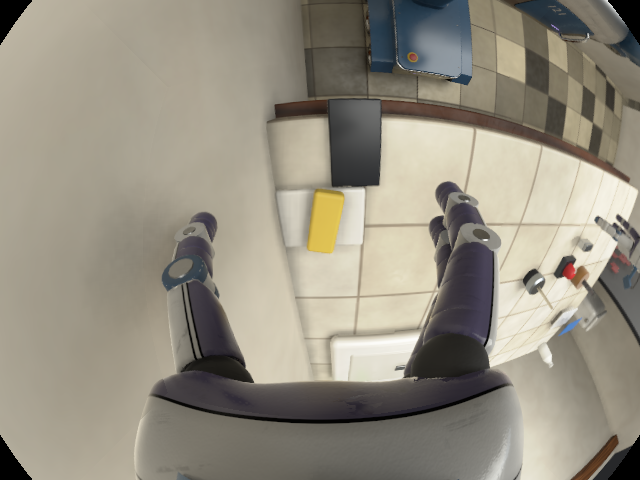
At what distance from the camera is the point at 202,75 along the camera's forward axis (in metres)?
0.145

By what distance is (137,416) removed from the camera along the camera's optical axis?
6.9 centimetres

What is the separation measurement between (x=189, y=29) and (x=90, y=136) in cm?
13.5

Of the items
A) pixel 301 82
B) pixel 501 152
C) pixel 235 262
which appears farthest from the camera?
pixel 301 82

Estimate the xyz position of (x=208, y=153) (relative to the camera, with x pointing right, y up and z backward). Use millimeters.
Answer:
(-101, 79, -178)

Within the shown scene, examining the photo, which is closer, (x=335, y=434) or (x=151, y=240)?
(x=335, y=434)

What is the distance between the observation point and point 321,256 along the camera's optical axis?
1.669ft

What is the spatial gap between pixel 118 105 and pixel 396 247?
50.9 centimetres

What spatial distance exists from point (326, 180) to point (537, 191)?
1.767 ft

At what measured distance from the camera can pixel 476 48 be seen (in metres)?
0.738

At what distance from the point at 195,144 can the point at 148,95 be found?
6.5 cm

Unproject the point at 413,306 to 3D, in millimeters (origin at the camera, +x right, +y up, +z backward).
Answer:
(276, -196, -607)

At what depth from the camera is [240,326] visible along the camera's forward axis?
9.36 inches

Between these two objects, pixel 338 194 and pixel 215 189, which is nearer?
pixel 215 189

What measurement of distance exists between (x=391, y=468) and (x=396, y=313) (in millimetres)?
676

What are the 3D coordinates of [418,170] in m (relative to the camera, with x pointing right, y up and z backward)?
(0.185, 0.131, -0.383)

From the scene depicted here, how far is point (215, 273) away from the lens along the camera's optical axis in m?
0.193

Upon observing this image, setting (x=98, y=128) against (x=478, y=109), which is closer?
(x=98, y=128)

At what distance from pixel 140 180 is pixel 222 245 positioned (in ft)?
0.386

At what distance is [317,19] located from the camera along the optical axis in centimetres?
76.5

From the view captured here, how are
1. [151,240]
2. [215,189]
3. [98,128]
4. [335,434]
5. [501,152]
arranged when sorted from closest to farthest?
[335,434], [98,128], [151,240], [215,189], [501,152]

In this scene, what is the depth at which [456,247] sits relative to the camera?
73 millimetres

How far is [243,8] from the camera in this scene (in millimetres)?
184
